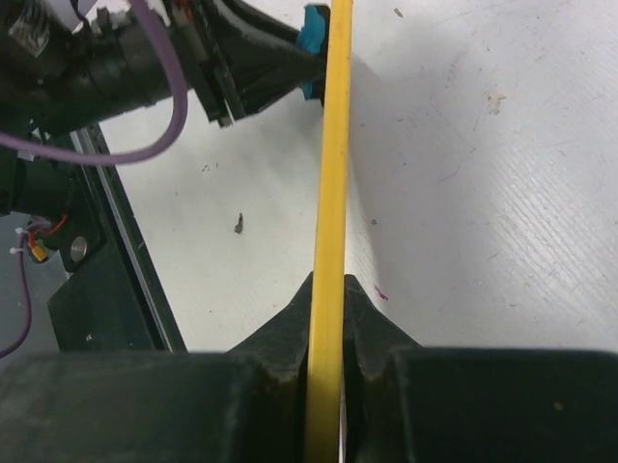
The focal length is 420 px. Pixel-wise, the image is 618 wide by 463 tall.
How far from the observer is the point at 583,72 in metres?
0.273

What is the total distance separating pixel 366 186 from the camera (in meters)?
0.344

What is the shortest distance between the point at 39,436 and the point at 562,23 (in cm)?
36.4

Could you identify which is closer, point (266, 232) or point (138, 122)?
point (266, 232)

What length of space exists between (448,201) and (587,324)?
122mm

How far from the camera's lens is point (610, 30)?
0.268m

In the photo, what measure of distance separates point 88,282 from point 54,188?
0.120 meters

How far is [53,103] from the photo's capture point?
27.8 centimetres

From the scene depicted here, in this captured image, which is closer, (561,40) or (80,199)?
(561,40)

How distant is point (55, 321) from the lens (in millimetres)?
522

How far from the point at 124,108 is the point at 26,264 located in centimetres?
39.6

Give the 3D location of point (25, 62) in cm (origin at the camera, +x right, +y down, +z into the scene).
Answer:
(-16.3, -9.8, 25.1)

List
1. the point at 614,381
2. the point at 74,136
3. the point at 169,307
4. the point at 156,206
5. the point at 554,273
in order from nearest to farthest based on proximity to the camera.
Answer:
1. the point at 614,381
2. the point at 554,273
3. the point at 169,307
4. the point at 156,206
5. the point at 74,136

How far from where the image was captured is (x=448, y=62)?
0.325m

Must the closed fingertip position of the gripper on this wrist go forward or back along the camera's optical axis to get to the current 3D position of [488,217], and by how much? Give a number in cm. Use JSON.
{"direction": "forward", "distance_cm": 14.1}

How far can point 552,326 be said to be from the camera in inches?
10.15

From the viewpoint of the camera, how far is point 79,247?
51.1cm

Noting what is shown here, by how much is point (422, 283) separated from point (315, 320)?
241mm

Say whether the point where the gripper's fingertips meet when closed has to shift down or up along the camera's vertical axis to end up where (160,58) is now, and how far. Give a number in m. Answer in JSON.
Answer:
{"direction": "up", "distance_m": 0.124}

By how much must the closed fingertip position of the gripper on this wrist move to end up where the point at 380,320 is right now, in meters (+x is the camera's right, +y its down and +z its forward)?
(0.009, 0.003, -0.051)

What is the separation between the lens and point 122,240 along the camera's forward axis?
0.495 metres

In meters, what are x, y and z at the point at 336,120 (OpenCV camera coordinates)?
(0.006, -0.025, 0.096)

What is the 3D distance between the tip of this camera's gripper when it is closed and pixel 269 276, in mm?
233

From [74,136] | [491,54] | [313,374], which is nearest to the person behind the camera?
[313,374]

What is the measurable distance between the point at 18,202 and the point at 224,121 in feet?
1.061

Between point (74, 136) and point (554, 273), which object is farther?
point (74, 136)

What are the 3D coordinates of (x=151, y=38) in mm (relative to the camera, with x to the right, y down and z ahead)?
(-93, -115, 253)
